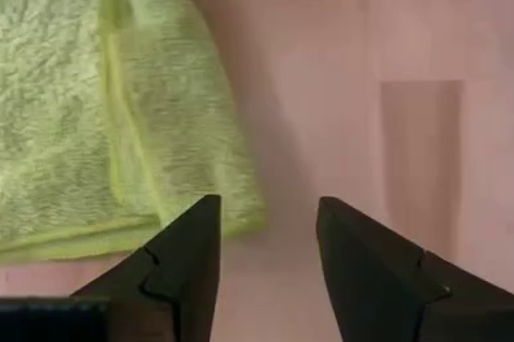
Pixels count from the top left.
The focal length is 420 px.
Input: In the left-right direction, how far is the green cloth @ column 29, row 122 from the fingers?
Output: left: 10.5 cm
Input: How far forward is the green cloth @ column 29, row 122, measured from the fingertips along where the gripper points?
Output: 8.3 cm
